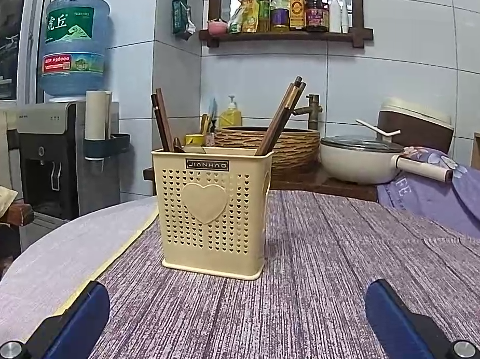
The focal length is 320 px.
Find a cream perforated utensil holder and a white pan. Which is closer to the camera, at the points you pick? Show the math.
Cream perforated utensil holder: at (211, 193), depth ≈ 37.2 cm
White pan: at (350, 158), depth ≈ 90.1 cm
Comparison: 37.2 < 90.1
Answer: cream perforated utensil holder
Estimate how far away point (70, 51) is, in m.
0.947
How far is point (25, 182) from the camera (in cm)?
106.8
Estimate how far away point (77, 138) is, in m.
0.981
